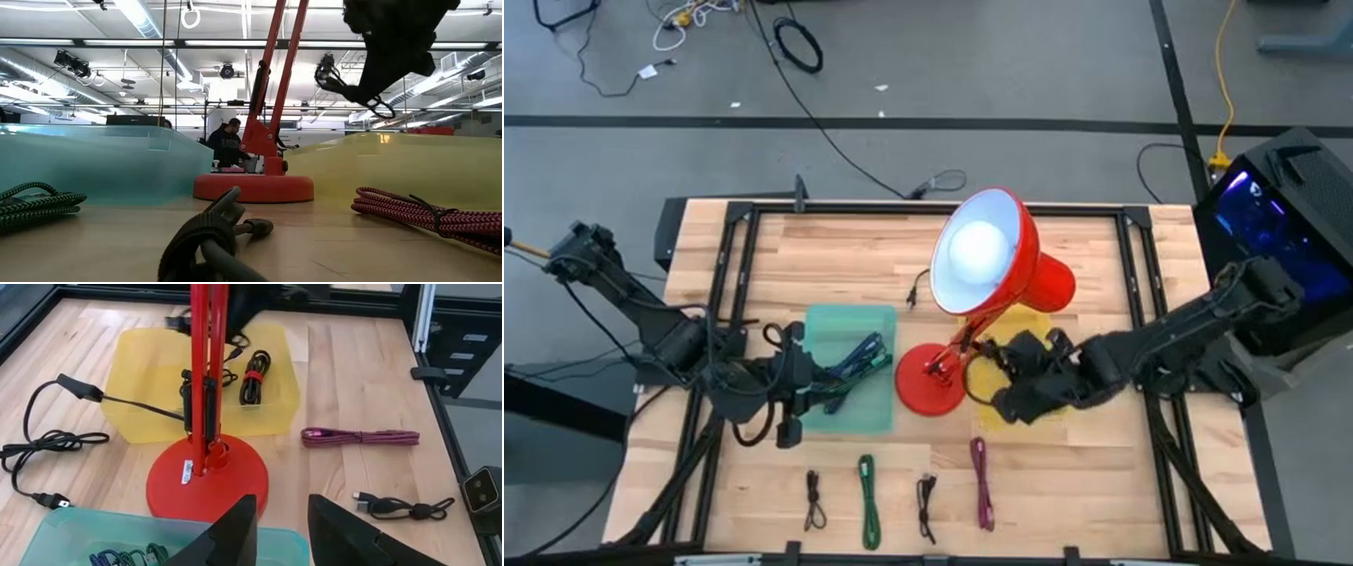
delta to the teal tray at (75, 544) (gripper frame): left: 8.2 in; down: 5.8 in; forward: 7.2 in
